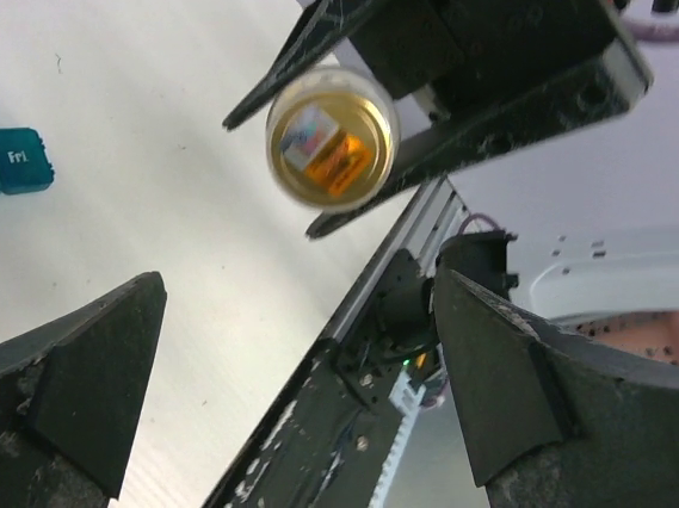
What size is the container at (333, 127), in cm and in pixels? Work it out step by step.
Real span ≈ 4.5 cm
Edges: (309, 204), (353, 71)
Apparent span = √((353 - 309)² + (204 - 71)²) = 140 px
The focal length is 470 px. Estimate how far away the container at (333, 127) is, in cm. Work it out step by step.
Depth = focal length · real span / apparent span = 470 · 4.5 / 140 = 15.1 cm
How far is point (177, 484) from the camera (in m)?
0.296
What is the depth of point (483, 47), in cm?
17.2
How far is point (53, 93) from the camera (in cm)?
33.7
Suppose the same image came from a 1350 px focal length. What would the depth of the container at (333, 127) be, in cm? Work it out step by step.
Depth = focal length · real span / apparent span = 1350 · 4.5 / 140 = 43.4 cm
